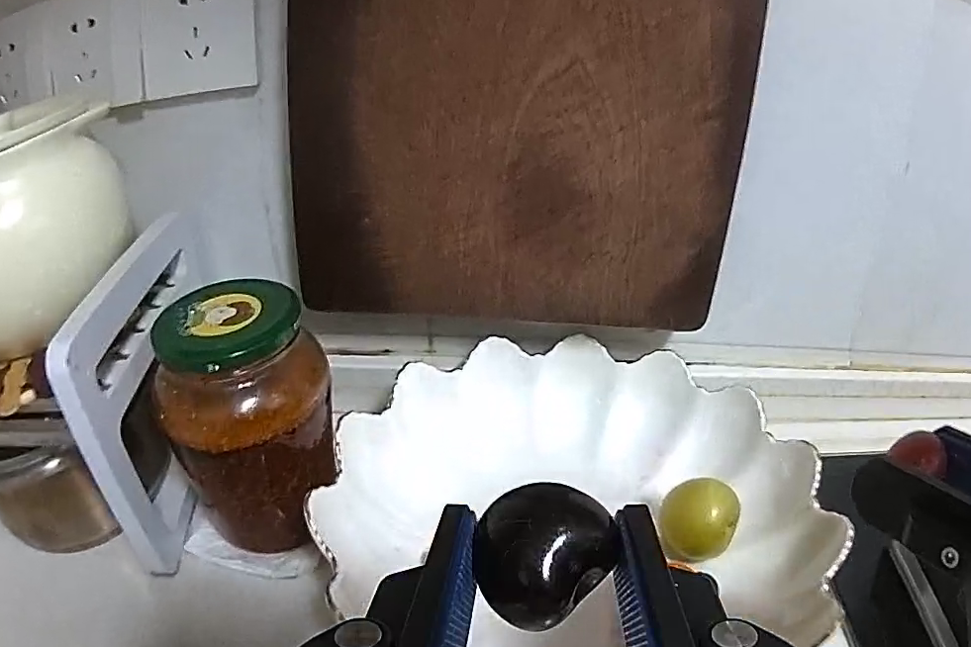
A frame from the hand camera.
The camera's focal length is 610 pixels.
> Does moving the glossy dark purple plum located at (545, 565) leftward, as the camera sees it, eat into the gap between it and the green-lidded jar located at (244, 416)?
yes
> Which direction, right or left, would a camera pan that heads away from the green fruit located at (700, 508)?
left
